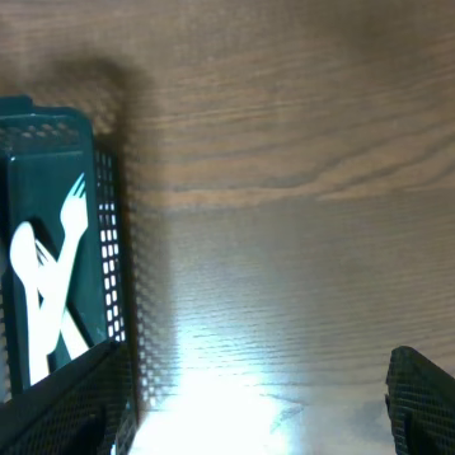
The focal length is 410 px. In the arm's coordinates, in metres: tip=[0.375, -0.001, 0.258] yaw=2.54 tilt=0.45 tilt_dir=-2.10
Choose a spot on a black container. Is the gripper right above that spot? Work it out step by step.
Black container: at (6, 151)
Spot straight below the gripper: (267, 269)
Gap right in the image ≈ -0.224 m
Gap up in the image ≈ 0.101 m
Image right, in the arm's axes = (cos(yaw), sin(yaw)) = (cos(2.54), sin(2.54)) = (-0.824, 0.566)
Image up, in the arm's axes = (-sin(yaw), cos(yaw)) = (-0.566, -0.824)
Move = gap right × image right + gap up × image up = -0.224 × (-0.824, 0.566) + 0.101 × (-0.566, -0.824) = (0.127, -0.210) m
Goal = tip + move = (0.375, -0.001) + (0.127, -0.210) = (0.502, -0.211) m
Length of the move = √(0.127² + (-0.210)²) = 0.245 m
Lined up (within 0.02 m)? 0.245 ≥ 0.02, so no
